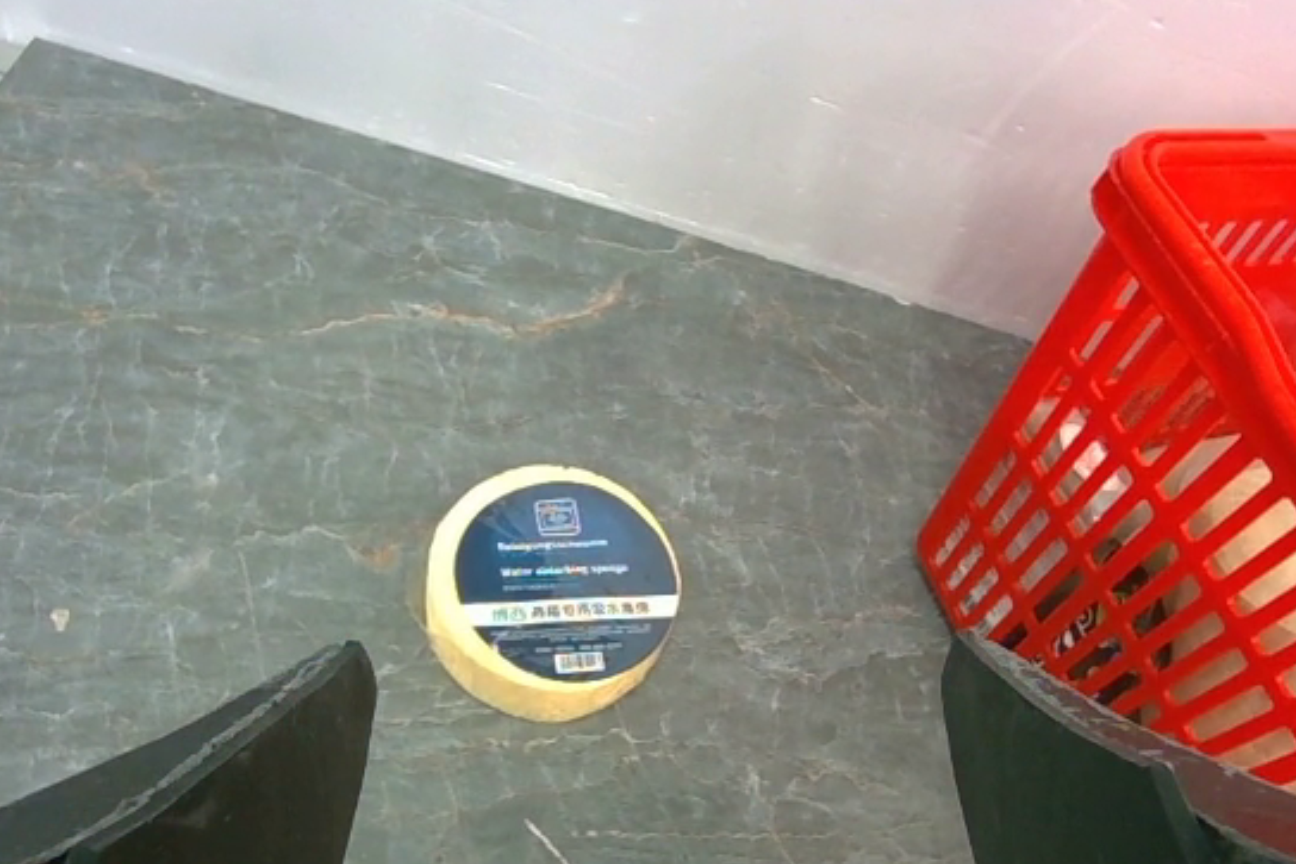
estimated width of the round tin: 4.2 inches.
